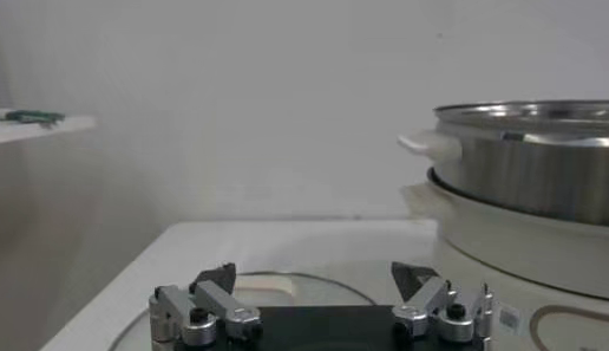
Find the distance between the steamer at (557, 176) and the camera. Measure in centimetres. 27.8
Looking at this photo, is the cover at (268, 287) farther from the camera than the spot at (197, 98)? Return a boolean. False
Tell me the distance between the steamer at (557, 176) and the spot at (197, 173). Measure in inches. 23.4
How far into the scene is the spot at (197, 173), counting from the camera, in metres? 0.734
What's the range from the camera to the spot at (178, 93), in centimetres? 70.2
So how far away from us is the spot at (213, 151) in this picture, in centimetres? 72.3
